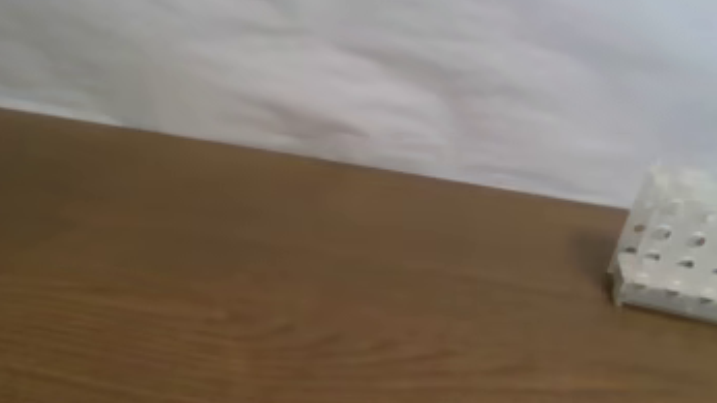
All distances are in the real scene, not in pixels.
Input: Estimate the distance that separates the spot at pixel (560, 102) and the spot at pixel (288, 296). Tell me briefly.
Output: Around 31.8 cm.
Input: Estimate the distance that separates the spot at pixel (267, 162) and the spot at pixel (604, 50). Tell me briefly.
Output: Around 30.1 cm.
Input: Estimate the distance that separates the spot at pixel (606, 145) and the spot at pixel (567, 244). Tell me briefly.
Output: Around 11.7 cm.
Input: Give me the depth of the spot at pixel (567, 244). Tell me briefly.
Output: Looks like 55.6 cm.
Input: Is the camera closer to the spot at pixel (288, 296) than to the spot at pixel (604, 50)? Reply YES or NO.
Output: YES.
